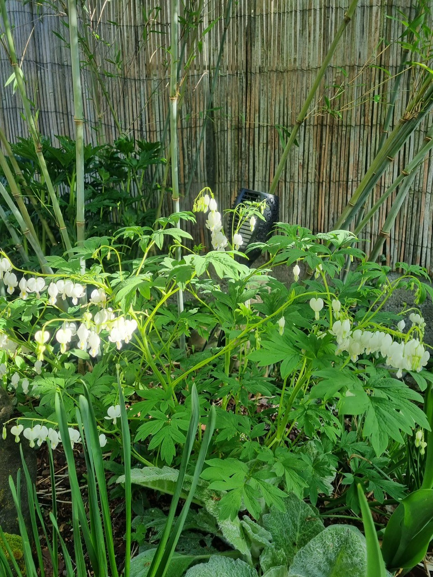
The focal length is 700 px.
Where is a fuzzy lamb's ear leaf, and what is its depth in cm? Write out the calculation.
Location: (292, 526)
Endpoints: (266, 570), (305, 502)
Size in the image = √((305 − 266)² + (570 − 502)²) = 78 px
Actual size ≈ 12.4 cm
Distance = focal length × actual size ÷ size in the image = 700 × 12.4 ÷ 78 = 111.3 cm
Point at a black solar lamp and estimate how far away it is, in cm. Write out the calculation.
Location: (260, 224)
Endpoints: (246, 263), (261, 192)
Size in the image = √((261 − 246)² + (263 − 192)²) = 73 px
Actual size ≈ 16.5 cm
Distance = focal length × actual size ÷ size in the image = 700 × 16.5 ÷ 73 = 158.2 cm
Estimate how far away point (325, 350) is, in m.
0.999
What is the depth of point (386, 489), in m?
1.101
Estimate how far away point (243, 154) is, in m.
1.979
